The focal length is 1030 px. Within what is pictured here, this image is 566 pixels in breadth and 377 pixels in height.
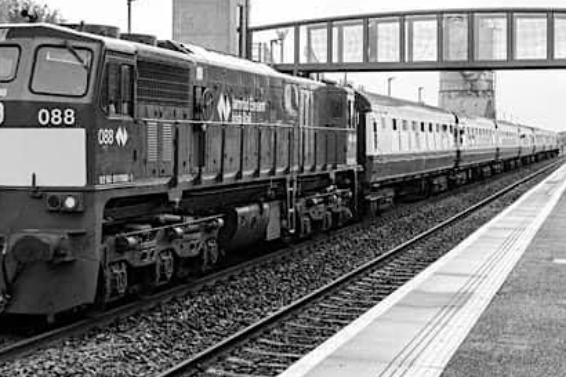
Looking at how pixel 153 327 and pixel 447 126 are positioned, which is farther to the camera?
pixel 447 126

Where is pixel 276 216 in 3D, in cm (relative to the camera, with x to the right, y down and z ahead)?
(-12, 50, 1929)

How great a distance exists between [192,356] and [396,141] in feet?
69.1

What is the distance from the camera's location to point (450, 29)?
77.6m

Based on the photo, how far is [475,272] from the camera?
54.3 ft

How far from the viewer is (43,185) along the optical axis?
11380 millimetres

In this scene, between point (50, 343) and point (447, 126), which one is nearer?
point (50, 343)

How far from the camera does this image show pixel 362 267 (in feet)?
55.8

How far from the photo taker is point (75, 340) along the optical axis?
1147 centimetres

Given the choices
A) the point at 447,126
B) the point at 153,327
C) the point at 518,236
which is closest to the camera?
the point at 153,327

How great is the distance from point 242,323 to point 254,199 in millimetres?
5712

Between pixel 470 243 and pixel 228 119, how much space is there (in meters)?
7.07

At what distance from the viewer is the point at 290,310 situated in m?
13.0

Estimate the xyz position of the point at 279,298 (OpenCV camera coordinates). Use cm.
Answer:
(-5, 153, 1458)

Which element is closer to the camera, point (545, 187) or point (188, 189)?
point (188, 189)

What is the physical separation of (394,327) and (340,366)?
2.13m

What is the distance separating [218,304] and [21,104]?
4.03m

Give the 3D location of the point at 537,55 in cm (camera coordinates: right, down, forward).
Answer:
(1859, -971, 7568)

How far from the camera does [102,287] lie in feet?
41.0

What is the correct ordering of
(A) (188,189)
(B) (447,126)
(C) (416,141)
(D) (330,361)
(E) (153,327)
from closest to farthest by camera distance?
(D) (330,361)
(E) (153,327)
(A) (188,189)
(C) (416,141)
(B) (447,126)

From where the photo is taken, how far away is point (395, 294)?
46.7ft

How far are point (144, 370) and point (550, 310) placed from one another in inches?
221

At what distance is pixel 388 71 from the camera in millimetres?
68773
